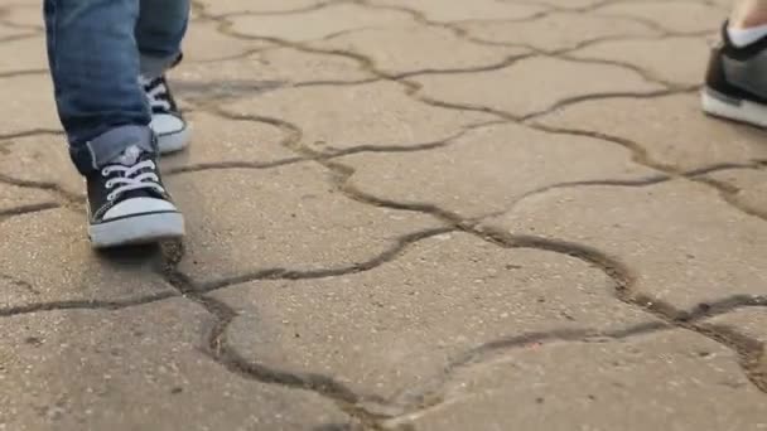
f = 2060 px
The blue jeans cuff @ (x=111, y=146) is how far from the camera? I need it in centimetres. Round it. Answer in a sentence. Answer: Seen from the camera, the blue jeans cuff @ (x=111, y=146) lies at a depth of 146cm.
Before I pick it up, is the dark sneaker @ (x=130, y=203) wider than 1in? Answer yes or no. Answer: Yes.
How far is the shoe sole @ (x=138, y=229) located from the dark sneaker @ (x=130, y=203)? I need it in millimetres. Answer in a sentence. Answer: As the crow flies, the shoe sole @ (x=138, y=229) to the dark sneaker @ (x=130, y=203) is 24mm.
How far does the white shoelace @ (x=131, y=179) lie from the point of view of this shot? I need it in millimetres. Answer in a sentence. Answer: The camera sees the white shoelace @ (x=131, y=179) at a depth of 1456mm.
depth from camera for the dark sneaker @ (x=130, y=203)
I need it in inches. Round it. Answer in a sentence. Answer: The dark sneaker @ (x=130, y=203) sits 56in from the camera.
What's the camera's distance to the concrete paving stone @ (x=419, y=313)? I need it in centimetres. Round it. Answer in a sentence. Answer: From the viewpoint of this photo, the concrete paving stone @ (x=419, y=313) is 134cm away.
